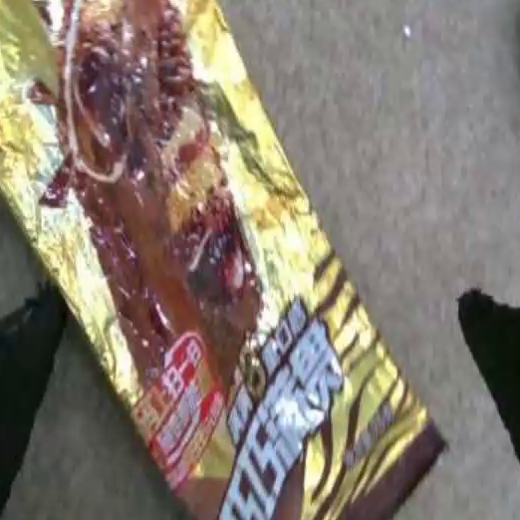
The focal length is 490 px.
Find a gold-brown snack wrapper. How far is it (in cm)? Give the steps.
Location: (87, 66)
Endpoints: (65, 295), (286, 160)
Size in pixels = sqrt((286 - 65)**2 + (295 - 160)**2) = 259 px
Actual size ~ 6.6 cm
Distance = focal length * actual size / size in pixels = 490 * 6.6 / 259 = 12.5 cm
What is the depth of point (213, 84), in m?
0.13
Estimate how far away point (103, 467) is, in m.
0.13
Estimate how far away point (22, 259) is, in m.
0.13
